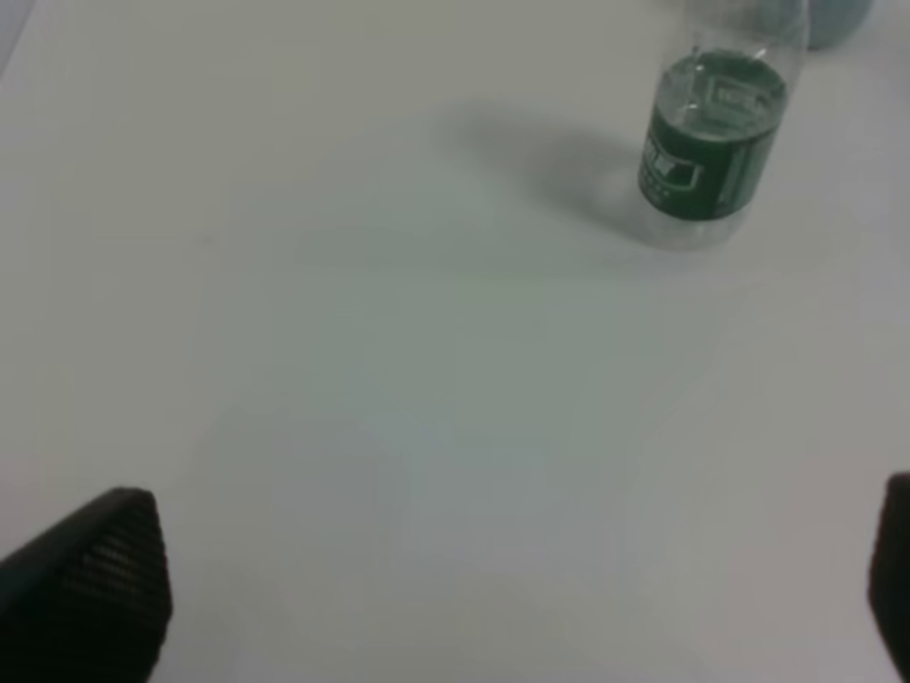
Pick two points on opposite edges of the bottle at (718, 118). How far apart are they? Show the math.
True span ≈ 5.0 cm
Edge pixels: (656, 102), (774, 134)
Apparent span = sqrt((774 - 656)^2 + (134 - 102)^2) = 122 px
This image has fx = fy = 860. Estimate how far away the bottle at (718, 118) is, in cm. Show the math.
Depth = focal length * true span / apparent span = 860 * 5.0 / 122 = 35.2 cm
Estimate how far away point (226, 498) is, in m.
0.33
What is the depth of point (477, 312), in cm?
38.4
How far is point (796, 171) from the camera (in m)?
0.43
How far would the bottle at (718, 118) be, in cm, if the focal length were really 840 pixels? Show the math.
Depth = focal length * true span / apparent span = 840 * 5.0 / 122 = 34.4 cm
